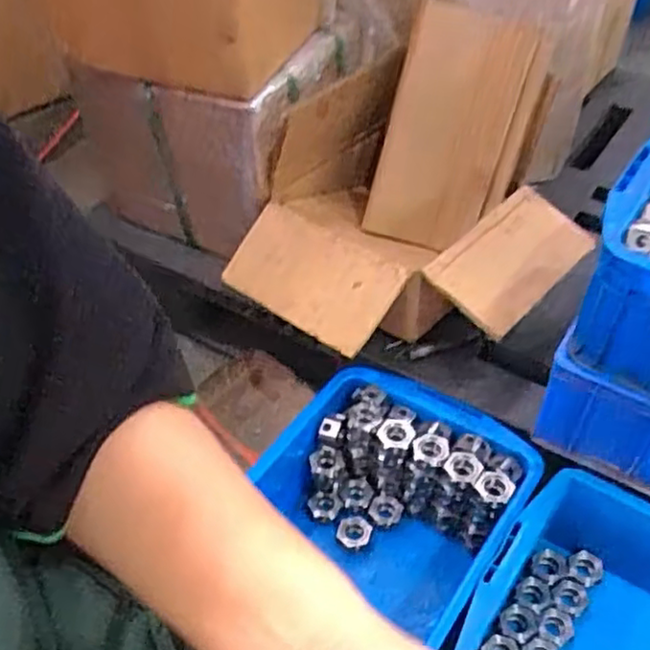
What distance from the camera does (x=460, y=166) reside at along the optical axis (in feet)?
3.71

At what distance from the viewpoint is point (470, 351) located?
3.115ft

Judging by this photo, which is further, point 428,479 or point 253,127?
point 253,127

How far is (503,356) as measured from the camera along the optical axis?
0.95m

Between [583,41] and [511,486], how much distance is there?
797 millimetres

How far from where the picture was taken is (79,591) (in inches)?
14.75

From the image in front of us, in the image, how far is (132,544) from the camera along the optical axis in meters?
0.27

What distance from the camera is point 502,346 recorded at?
95.1 cm

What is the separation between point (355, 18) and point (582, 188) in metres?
0.49

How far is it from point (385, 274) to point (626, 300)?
1.041 feet

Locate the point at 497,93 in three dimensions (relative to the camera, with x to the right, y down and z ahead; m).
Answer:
(0.253, -0.315, 1.058)

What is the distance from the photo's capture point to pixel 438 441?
860mm

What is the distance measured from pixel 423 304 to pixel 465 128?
33.5 cm

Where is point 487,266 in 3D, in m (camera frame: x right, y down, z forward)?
(0.215, -0.065, 0.906)

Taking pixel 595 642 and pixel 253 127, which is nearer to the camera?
pixel 595 642

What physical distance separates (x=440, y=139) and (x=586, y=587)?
703 mm

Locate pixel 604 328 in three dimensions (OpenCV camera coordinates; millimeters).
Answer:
(293, 10, 705)

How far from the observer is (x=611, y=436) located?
2.481ft

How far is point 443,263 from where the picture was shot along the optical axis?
0.89 meters

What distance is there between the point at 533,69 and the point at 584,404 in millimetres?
501
